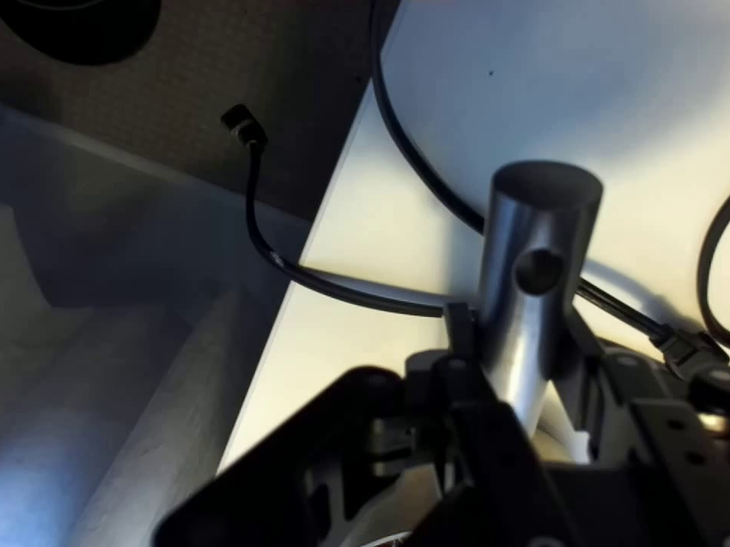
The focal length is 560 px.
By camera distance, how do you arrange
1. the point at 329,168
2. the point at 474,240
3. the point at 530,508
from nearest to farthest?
the point at 530,508, the point at 474,240, the point at 329,168

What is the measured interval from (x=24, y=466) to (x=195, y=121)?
0.74 meters

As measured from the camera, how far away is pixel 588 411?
12.6 centimetres

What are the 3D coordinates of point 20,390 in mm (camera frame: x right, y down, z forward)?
(-281, 97, 482)

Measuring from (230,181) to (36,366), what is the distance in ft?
2.06

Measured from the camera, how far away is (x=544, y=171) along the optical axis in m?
0.13

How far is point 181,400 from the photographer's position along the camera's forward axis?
420 mm

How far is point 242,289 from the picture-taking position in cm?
54.1

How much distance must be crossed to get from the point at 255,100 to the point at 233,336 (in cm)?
62.7

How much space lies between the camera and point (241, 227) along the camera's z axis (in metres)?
1.02

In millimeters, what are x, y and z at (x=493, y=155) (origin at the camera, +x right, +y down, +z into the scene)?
(52, -48, 223)

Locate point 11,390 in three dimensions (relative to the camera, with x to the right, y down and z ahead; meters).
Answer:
(-0.291, 0.096, 0.485)

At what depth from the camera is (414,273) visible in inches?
9.90

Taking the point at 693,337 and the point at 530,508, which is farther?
the point at 693,337

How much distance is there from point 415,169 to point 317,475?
0.15 meters

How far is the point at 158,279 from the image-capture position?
848 mm

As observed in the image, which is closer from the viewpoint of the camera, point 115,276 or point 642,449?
point 642,449

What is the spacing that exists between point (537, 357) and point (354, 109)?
89.1cm

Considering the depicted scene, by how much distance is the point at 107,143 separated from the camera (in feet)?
3.53

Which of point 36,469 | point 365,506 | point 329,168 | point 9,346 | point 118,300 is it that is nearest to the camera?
point 365,506

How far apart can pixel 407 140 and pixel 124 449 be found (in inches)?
11.67

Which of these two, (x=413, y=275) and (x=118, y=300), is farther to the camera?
(x=118, y=300)

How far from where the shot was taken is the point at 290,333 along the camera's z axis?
27.5 cm
